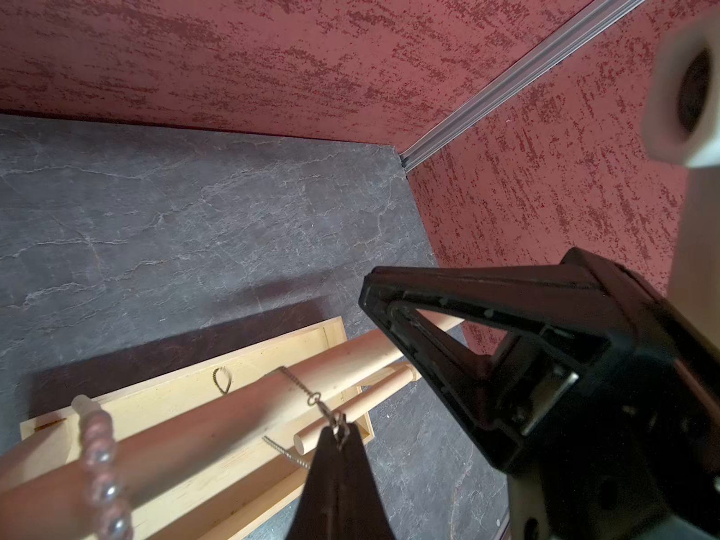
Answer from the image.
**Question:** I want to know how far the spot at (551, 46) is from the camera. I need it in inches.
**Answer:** It's about 20.1 in away.

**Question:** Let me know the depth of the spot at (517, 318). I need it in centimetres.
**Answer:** Depth: 10.2 cm.

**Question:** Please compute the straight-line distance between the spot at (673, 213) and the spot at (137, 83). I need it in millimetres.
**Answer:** Around 712 mm.

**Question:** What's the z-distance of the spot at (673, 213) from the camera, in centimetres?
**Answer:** About 47.1 cm.

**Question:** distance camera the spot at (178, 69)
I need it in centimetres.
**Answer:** It's about 30.2 cm away.

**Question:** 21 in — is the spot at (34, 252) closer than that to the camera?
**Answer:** yes

